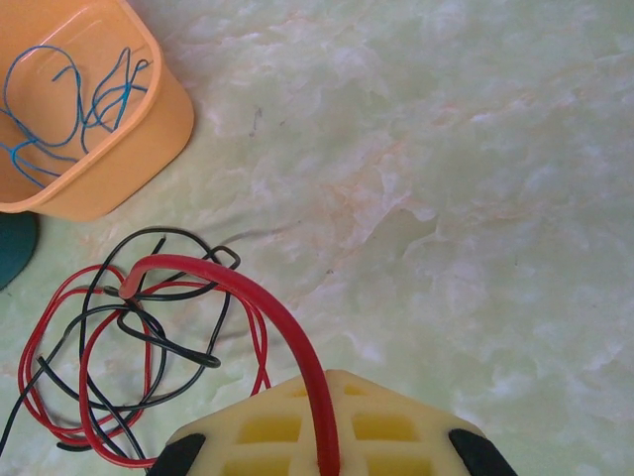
Q: I'd like to know how much farther point <254, 324> is than point <581, 394> from where the camera is. Give it in cm. Leave out the unit.
A: 5.5
Q: Which one is farther, camera-wise: point <410, 382> or point <407, 74>?
A: point <407, 74>
Q: Checking: how far is point <262, 437> from my camera right now, in cm? Leave out the unit.
A: 7.2
Q: What distance is point <301, 172> from the camera at, in cm? Leave out the unit.
A: 27.9
Q: Measure how far point <410, 382> and point <301, 172> are from each other. Give it in cm. Leave out the unit.
A: 15.7
